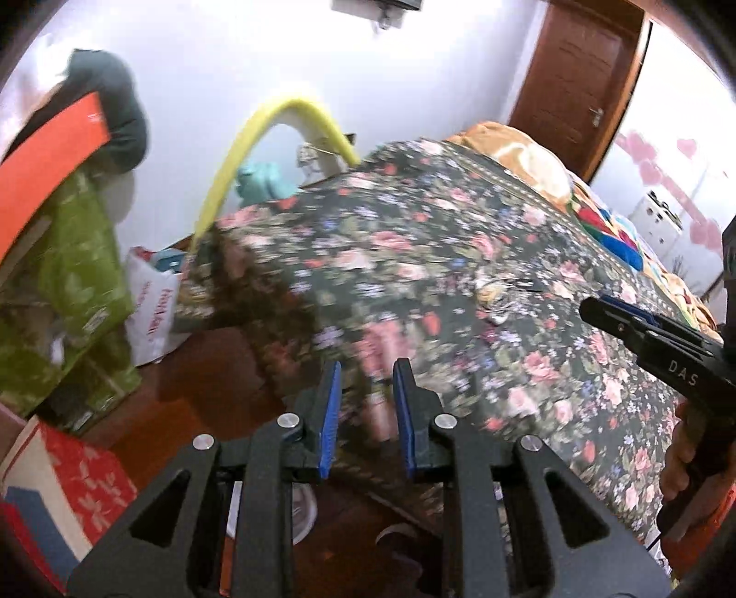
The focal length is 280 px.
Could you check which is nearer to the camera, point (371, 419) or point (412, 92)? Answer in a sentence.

Between point (371, 419) and point (412, 92), the one that comes first in depth is point (371, 419).

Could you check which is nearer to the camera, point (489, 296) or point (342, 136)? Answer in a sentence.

Between point (489, 296) and point (342, 136), the one that comes first in depth is point (489, 296).

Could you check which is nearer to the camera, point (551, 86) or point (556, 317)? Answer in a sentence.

Between point (551, 86) and point (556, 317), the one that comes first in depth is point (556, 317).

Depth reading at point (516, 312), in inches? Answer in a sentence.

The depth of point (516, 312) is 14.3 inches.

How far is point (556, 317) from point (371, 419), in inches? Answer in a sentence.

The distance of point (556, 317) from point (371, 419) is about 12.6 inches.

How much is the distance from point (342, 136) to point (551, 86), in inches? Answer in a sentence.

The distance separating point (342, 136) and point (551, 86) is roughly 90.2 inches.

